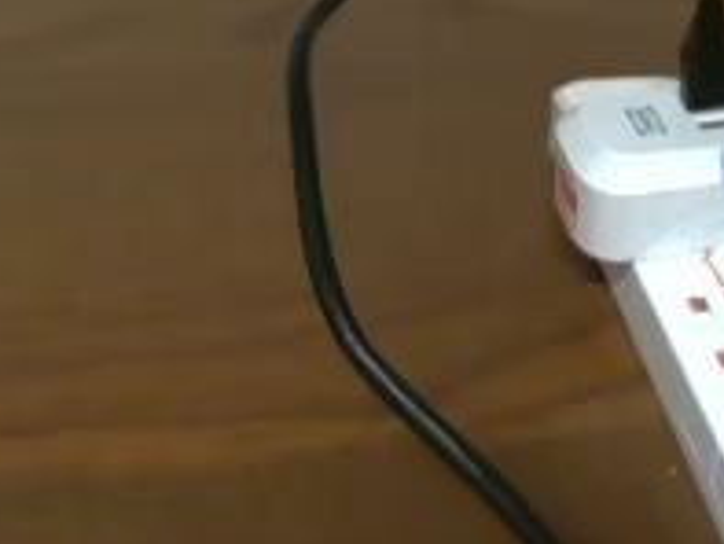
What depth would a depth sensor at the camera report for the spot at pixel (527, 9)? No need to be exact. Use a full sentence.
=> From where the picture was taken, the spot at pixel (527, 9) is about 0.53 meters away.
Which of the spot at pixel (192, 328) and the spot at pixel (126, 112) is the camera farther from? Use a full sentence.
=> Checking the spot at pixel (192, 328) against the spot at pixel (126, 112), the farther from the camera turns out to be the spot at pixel (126, 112).
How far away does the spot at pixel (259, 538) sit from the point where this was shot? No need to be exact. Use a full sentence.
=> The estimated depth of the spot at pixel (259, 538) from the camera is 0.31 meters.
From where the camera stands, is the spot at pixel (718, 159) or the spot at pixel (453, 60) closer? Use a full sentence.
=> The spot at pixel (718, 159) and the spot at pixel (453, 60) differ in depth, and the closer of them is the spot at pixel (718, 159).
